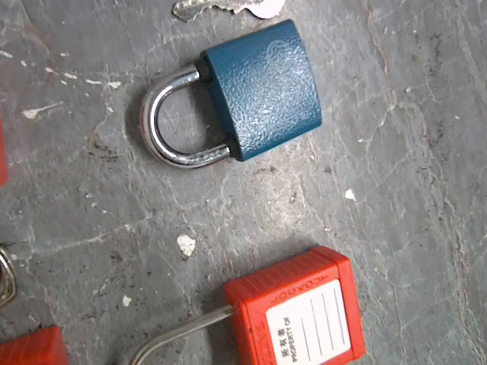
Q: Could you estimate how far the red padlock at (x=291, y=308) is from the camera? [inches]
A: 5.4 inches.
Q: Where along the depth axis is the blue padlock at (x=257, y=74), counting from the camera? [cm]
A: 13.1 centimeters.
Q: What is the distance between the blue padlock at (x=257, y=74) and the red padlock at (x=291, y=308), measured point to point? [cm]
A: 7.7 centimeters.
